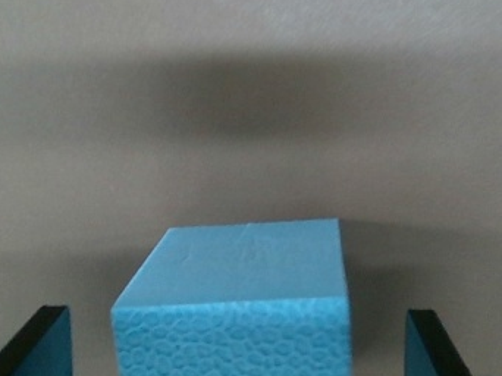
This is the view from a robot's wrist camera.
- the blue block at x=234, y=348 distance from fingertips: 30 millimetres.
